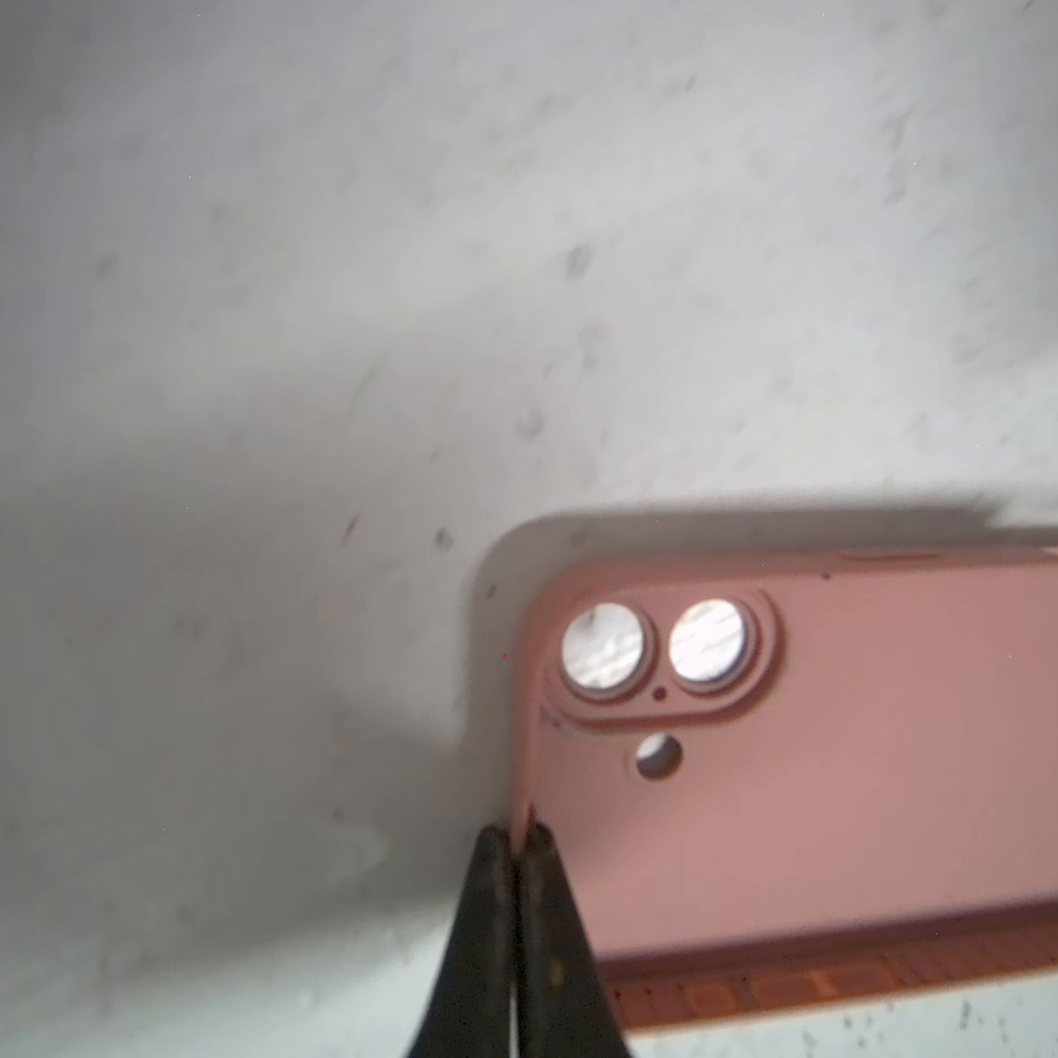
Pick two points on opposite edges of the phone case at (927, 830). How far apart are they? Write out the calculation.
Real size ≈ 7.7 cm
Opposite edges: (919, 553), (933, 985)
Apparent size = √((933 − 919)² + (985 − 553)²) = 432 px
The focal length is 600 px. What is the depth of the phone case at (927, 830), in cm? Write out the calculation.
Depth = focal length × real size / apparent size = 600 × 7.7 / 432 = 10.7 cm
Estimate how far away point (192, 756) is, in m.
0.086
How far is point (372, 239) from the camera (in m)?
0.077
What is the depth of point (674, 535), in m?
0.092
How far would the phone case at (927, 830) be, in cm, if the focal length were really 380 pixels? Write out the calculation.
Depth = focal length × real size / apparent size = 380 × 7.7 / 432 = 6.8 cm
